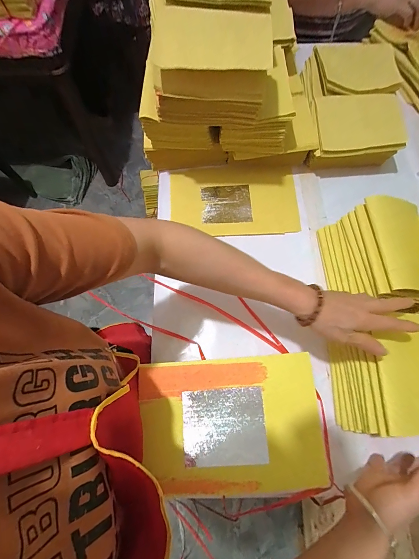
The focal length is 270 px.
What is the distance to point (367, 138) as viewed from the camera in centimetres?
51.3

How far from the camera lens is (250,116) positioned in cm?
43.6

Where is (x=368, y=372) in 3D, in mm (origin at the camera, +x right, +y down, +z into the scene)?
(224, 131, 381)

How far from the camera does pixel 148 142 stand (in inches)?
20.62

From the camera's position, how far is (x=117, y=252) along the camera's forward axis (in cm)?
24.3

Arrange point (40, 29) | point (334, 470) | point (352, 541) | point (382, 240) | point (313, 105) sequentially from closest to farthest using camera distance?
point (352, 541), point (334, 470), point (382, 240), point (313, 105), point (40, 29)

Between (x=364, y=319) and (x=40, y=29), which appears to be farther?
(x=40, y=29)

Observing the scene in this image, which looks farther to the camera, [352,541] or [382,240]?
[382,240]

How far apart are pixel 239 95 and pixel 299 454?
1.622 feet

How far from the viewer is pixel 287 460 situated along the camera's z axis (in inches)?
13.11

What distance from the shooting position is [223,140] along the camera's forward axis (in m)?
0.507

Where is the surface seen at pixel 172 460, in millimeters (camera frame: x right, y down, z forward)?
(-47, 228, 341)

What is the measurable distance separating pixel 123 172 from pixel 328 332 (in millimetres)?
1732

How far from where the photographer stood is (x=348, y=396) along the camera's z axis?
0.422 m

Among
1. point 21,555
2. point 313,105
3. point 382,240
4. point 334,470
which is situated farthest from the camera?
point 313,105

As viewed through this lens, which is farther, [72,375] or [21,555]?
[72,375]

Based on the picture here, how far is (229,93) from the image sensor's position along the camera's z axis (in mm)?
393

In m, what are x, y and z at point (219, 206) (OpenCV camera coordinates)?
(0.020, -0.152, 0.564)

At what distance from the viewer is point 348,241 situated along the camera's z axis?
47.5 cm

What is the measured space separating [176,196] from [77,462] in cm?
50.0

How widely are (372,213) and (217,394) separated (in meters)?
0.380

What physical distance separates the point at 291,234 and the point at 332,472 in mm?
403

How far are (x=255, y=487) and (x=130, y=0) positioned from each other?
1.782 meters
